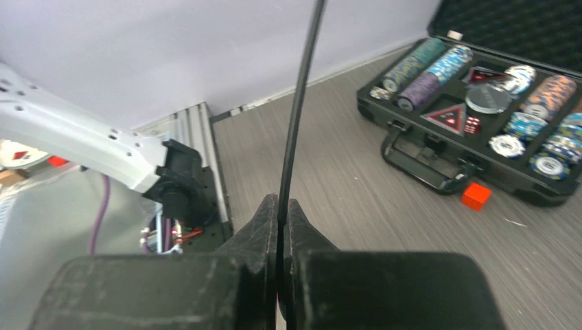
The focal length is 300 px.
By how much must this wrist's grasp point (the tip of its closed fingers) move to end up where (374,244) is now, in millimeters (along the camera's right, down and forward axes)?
(126, 89, 268)

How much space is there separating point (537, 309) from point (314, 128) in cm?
41.2

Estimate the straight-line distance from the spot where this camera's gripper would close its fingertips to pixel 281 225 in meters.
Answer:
0.044

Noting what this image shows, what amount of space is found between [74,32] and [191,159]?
0.358 m

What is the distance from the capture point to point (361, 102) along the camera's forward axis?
0.531 m

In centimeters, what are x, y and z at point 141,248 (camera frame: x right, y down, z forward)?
(-24.9, 13.6, 50.3)

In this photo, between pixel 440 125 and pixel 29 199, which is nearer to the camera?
pixel 440 125

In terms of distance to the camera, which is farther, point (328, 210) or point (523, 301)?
point (328, 210)

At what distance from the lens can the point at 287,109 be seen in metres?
0.631

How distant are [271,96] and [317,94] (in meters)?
0.121

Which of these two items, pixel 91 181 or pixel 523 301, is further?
pixel 91 181

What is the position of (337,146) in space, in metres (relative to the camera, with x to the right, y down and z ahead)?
(0.091, -0.041, 0.541)

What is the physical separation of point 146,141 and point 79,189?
0.368 meters

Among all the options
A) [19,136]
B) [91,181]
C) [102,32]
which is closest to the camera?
[19,136]

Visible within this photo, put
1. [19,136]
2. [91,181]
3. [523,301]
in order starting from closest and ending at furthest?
[19,136], [523,301], [91,181]

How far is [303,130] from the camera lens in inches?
22.94

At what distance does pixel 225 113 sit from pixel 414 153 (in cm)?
42.9

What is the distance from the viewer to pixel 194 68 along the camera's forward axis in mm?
648

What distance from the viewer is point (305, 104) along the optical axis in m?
0.630

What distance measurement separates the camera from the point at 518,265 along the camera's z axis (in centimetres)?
36.0

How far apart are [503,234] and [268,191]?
345 millimetres

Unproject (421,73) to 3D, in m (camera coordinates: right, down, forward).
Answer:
(0.234, -0.166, 0.514)

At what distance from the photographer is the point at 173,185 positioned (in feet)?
1.293

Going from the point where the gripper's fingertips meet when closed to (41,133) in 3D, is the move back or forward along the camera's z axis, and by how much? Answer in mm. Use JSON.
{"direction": "forward", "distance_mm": 162}

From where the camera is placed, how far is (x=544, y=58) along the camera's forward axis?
477mm

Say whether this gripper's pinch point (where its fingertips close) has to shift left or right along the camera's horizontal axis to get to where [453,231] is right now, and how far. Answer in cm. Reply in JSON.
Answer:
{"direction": "right", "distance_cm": 23.0}

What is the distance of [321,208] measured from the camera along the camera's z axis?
0.471m
